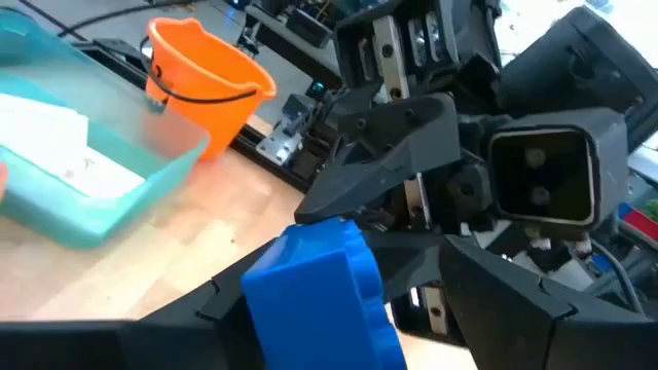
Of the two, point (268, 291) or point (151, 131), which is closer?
point (268, 291)

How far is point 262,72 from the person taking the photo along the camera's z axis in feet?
1.55

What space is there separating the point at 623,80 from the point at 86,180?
38.3 cm

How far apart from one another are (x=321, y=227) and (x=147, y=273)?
25.9 cm

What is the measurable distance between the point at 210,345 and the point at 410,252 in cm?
10.7

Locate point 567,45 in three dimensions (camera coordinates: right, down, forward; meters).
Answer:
(0.127, -0.077, 0.178)

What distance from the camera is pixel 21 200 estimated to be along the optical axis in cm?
24.4

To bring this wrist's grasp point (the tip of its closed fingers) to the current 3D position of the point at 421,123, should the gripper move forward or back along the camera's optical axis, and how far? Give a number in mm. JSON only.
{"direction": "forward", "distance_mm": 34}

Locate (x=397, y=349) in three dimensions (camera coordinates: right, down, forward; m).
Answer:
(0.012, 0.030, 0.061)

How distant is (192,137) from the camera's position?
399mm

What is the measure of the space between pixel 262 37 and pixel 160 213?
71.1 cm

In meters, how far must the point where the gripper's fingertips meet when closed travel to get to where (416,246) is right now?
0.05

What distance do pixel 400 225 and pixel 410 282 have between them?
0.183ft

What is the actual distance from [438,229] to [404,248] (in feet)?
0.10

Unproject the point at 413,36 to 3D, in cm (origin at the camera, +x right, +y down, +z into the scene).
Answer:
(3.9, -7.2, 15.7)

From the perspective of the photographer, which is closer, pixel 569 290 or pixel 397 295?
pixel 569 290

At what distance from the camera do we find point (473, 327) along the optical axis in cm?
8.6

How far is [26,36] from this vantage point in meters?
0.38

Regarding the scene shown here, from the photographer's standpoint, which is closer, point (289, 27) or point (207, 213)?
point (207, 213)

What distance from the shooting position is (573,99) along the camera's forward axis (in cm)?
18.5

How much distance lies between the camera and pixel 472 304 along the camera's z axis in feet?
0.28

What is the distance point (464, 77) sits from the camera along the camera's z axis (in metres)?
0.23

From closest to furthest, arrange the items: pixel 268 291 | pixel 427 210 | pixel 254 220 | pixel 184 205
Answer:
pixel 268 291
pixel 427 210
pixel 184 205
pixel 254 220

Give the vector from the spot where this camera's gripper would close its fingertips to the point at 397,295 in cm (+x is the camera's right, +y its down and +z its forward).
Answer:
(1.5, 2.3, 2.0)

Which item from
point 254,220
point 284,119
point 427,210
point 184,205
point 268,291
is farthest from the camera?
point 284,119

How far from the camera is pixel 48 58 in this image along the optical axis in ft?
1.26

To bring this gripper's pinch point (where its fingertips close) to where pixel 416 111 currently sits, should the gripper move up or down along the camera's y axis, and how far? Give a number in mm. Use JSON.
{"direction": "up", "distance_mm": 52}
